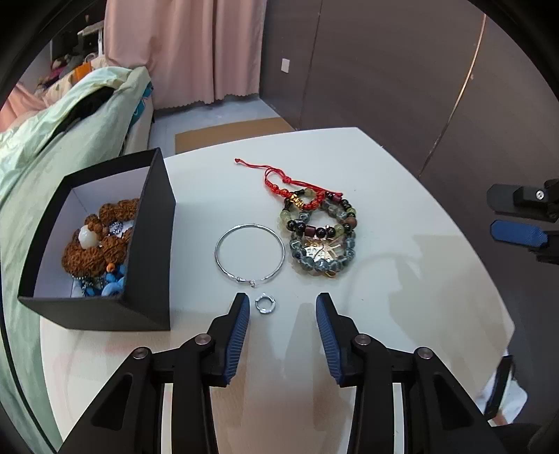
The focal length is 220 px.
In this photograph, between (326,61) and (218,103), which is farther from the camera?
(218,103)

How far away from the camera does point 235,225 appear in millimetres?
169

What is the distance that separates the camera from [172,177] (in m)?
0.20

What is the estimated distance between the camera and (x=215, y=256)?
0.15 metres

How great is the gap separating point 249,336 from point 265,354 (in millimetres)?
14

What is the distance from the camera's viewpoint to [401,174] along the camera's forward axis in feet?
0.76

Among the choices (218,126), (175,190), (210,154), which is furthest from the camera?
(218,126)

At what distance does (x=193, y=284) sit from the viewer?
0.452ft

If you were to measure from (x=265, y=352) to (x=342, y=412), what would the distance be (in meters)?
0.06

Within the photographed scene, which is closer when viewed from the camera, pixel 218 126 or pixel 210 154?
pixel 210 154

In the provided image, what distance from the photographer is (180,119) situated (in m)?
1.17

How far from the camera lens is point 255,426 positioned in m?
0.09

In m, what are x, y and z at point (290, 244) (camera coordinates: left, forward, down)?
(-0.007, 0.157, 0.002)

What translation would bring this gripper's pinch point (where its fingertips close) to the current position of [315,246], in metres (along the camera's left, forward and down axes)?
(-0.025, 0.028, -0.032)

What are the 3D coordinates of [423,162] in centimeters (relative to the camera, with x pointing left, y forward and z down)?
(-42.3, 50.6, -23.8)

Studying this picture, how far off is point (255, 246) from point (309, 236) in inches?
1.61

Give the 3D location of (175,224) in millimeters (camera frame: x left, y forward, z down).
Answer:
(89, 165, -16)

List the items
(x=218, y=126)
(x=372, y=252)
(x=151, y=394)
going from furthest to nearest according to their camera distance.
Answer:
(x=218, y=126) > (x=372, y=252) > (x=151, y=394)

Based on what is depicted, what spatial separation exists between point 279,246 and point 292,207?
37 mm

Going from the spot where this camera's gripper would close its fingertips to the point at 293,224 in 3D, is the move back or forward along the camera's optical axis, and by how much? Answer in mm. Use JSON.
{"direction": "forward", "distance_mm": 29}

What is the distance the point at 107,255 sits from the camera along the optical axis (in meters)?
0.10

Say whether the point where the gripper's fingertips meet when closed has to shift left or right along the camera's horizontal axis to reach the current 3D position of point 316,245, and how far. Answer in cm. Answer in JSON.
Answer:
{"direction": "right", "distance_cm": 2.6}

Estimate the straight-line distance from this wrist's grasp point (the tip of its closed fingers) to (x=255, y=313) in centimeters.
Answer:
1.9

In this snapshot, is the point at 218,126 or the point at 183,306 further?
the point at 218,126

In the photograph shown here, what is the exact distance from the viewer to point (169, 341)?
11.3 cm

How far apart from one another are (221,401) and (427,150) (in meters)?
0.69

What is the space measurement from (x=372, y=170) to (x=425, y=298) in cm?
15.7
